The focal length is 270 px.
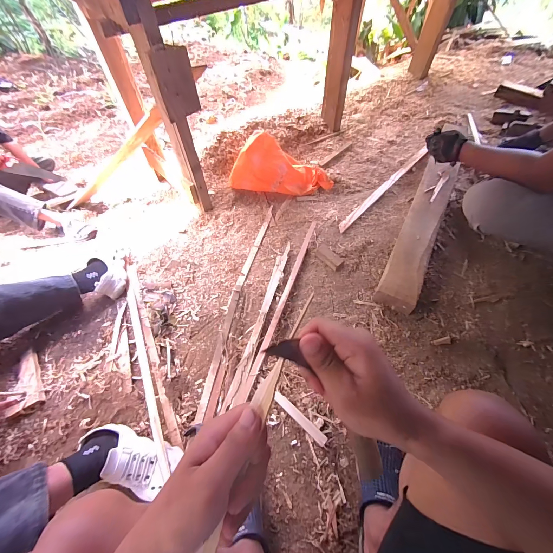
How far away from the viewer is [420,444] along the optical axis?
0.206m

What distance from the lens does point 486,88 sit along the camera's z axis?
5.522 ft

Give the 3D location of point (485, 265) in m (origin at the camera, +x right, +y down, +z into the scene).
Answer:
(0.740, -0.039, 0.963)

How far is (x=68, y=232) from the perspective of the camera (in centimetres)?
166.3

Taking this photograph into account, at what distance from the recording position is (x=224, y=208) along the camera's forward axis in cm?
119.4

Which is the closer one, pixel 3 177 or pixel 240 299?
pixel 240 299

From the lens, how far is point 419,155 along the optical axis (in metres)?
1.349

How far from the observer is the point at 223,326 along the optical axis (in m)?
0.875

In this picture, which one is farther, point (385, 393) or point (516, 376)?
point (516, 376)

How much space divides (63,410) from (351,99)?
2.012m

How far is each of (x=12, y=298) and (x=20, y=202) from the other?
1023 millimetres

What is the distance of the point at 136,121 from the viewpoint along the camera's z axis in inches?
49.44

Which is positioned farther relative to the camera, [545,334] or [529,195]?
[545,334]

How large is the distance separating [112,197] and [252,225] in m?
1.261

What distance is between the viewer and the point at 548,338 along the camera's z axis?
2.643 ft

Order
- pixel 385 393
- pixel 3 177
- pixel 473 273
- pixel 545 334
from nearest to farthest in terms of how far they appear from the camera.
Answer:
pixel 385 393 → pixel 545 334 → pixel 473 273 → pixel 3 177

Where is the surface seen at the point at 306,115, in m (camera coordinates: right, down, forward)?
(0.161, -0.870, 1.471)

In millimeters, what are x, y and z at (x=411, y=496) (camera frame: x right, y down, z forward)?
(171, 279, 345)

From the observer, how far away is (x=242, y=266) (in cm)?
102.6

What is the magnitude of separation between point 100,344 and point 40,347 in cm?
18.5

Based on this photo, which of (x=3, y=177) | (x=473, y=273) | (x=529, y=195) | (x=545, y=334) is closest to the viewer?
(x=529, y=195)

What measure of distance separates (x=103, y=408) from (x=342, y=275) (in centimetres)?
82.8

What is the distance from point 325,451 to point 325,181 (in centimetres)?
108.2
